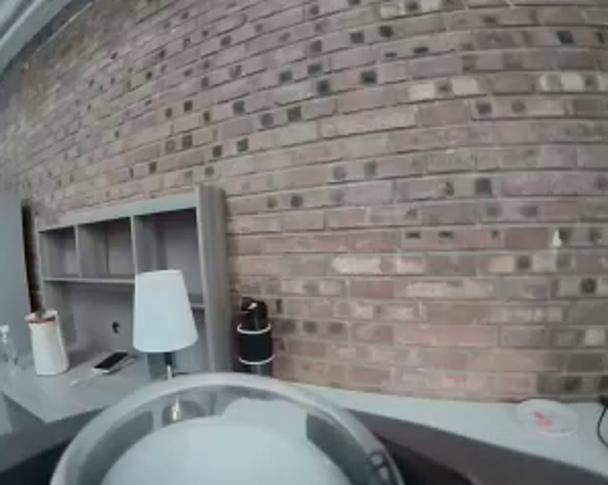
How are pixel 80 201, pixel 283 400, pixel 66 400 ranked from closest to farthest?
pixel 283 400, pixel 66 400, pixel 80 201

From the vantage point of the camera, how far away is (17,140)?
1.32 m

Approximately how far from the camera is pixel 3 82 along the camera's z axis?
4.612 ft

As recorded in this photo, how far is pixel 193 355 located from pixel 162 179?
24.35 inches

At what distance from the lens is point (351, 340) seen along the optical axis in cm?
81.8

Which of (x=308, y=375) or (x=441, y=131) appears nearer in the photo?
(x=441, y=131)

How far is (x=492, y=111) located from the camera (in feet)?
2.28

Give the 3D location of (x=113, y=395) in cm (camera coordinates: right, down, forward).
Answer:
(-53.5, 45.5, 72.1)

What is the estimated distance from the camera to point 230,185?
0.90 m

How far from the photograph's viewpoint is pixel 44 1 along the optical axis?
1.01m

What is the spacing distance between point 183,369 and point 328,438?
3.398 ft

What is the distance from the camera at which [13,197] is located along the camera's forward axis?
115.7cm

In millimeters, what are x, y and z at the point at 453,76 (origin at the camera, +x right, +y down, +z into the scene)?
(378, -398, 712)

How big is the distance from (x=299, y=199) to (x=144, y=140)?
0.64 m

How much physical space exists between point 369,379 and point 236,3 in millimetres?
1207

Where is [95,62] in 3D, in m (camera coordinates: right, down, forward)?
(-0.882, -0.839, 1.072)

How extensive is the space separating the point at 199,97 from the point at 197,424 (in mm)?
1031

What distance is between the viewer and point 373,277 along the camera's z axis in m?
0.80

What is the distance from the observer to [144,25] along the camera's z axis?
0.98m

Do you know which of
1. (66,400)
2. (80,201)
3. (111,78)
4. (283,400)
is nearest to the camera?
(283,400)

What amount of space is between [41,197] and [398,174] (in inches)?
64.55

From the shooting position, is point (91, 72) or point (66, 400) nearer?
point (66, 400)

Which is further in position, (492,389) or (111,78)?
(111,78)
